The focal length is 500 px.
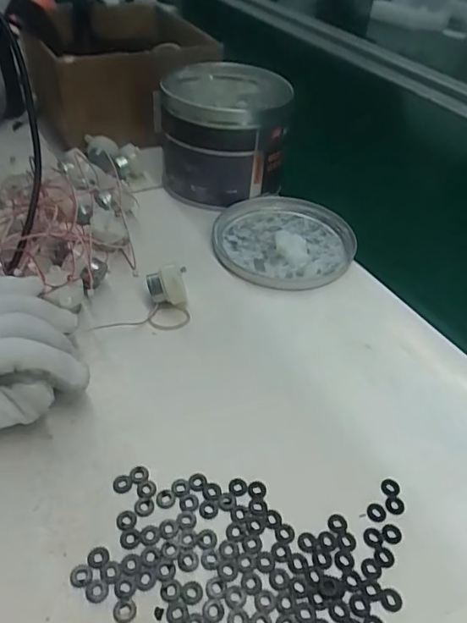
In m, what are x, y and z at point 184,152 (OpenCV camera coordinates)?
(-0.046, -0.150, 0.472)

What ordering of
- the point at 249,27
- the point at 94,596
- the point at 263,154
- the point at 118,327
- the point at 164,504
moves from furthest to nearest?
the point at 249,27 > the point at 263,154 > the point at 118,327 > the point at 164,504 > the point at 94,596

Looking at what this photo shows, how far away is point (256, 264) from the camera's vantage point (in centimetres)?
44.7

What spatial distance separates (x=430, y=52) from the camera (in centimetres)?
120.5

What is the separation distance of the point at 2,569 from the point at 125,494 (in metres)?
0.068

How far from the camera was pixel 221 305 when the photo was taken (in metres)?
0.402

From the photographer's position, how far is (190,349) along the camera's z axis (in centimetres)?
37.2

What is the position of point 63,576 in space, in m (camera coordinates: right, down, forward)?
(-0.084, 0.131, 0.247)

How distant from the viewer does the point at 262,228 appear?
489 millimetres

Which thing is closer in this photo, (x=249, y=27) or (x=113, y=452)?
(x=113, y=452)

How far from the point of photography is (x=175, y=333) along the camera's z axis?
0.377m

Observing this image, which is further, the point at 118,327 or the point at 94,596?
the point at 118,327

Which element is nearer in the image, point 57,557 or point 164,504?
point 57,557

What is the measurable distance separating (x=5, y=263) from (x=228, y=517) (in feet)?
0.808

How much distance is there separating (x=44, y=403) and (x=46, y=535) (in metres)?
0.070

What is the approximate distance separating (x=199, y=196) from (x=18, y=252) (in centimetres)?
20.5

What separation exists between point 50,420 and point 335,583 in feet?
0.623

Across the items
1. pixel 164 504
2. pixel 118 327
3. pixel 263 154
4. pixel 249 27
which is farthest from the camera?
pixel 249 27

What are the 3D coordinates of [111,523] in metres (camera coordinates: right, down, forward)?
(-0.065, 0.113, 0.267)

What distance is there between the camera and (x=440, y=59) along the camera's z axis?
1.262 metres

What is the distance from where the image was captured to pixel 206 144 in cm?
45.1

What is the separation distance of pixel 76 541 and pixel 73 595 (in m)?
0.026

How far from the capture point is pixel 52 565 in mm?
249
